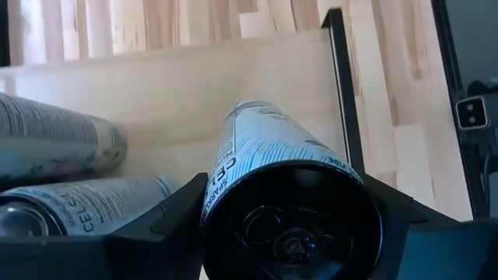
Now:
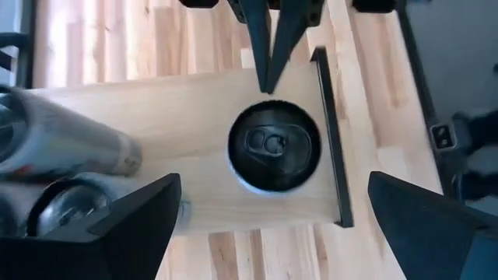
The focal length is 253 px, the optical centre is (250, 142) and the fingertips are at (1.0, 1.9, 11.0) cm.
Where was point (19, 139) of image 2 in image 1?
out of view
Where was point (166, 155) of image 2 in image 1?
[155, 142]
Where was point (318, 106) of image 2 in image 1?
[330, 82]
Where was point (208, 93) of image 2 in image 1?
[204, 69]
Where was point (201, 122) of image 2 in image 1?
[195, 104]
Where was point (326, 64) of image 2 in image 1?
[342, 29]
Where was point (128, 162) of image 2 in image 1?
[108, 155]
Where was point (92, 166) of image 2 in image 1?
[61, 164]
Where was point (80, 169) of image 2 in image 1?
[42, 172]
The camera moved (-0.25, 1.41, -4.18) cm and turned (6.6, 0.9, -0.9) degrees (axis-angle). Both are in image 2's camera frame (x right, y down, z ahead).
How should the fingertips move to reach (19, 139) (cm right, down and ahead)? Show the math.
In image 1: out of view, so can't triangulate
Depth ≈ 15.4 cm
Right of the camera = (x - centre x) · depth / focal length = (19 - 250) · 15.4 / 253 = -14.1 cm
Down from the camera = (y - centre y) · depth / focal length = (139 - 142) · 15.4 / 253 = -0.2 cm
Offset = (right, down, depth) - fingertips = (-14.1, -0.2, 15.4) - (1.0, 1.9, 11.0) = (-15.1, -2.1, 4.4) cm
Would the fingertips close on that exact spot? no
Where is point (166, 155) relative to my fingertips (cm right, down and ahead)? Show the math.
In image 1: (155, 142)
Lens distortion: small
Without the rotation = (155, 142) rotated by (-6.6, -0.9, 0.9) degrees = (150, 170)
Disparity in x = 150 - 166 = -16 px
Pixels from centre = 150 - 250 = -100 px
Depth = (focal length · move right - pixels from centre · move ahead) / disparity = (253 · (-0.25) - (-100) · (-4.18)) / (-16) = (-63.25 - 418) / (-16) = -481.25 / (-16) = 30.1 cm
Right of the camera = (x - centre x) · depth / focal length = (166 - 250) · 30.1 / 253 = -10.0 cm
Down from the camera = (y - centre y) · depth / focal length = (155 - 142) · 30.1 / 253 = 1.5 cm
Offset = (right, down, depth) - fingertips = (-10.0, 1.5, 30.1) - (1.0, 1.9, 11.0) = (-11.0, -0.4, 19.1) cm
Would the fingertips close on that exact spot? no
